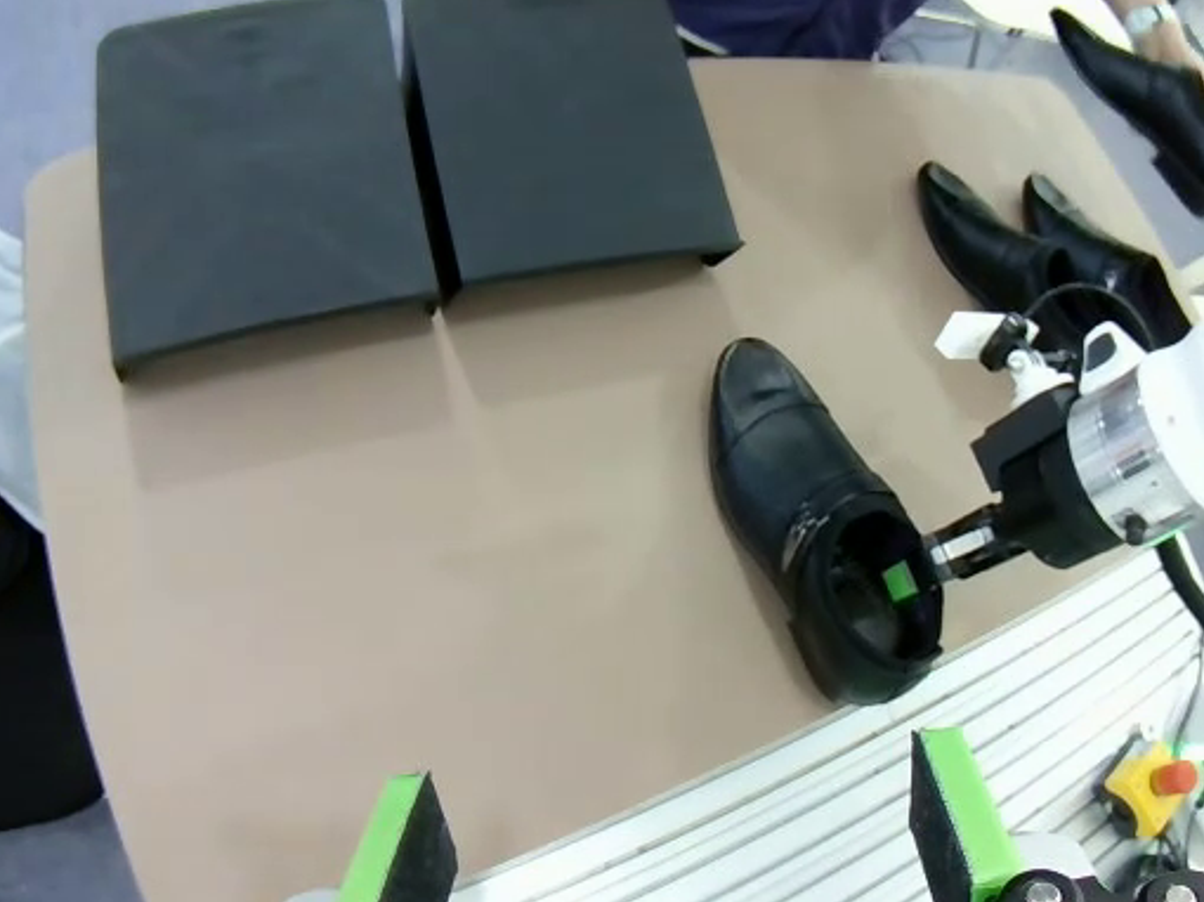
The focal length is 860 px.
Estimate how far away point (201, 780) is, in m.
0.438
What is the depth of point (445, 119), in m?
0.522
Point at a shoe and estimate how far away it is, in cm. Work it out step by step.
Pixel: (815, 515)
Edge pixels: (752, 554), (882, 482)
Size in the image = √((882 - 752)² + (554 - 482)²) = 149 px
Physical size ≈ 9.8 cm
Depth = focal length × physical size / size in the image = 860 × 9.8 / 149 = 56.6 cm
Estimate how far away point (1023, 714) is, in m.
0.800
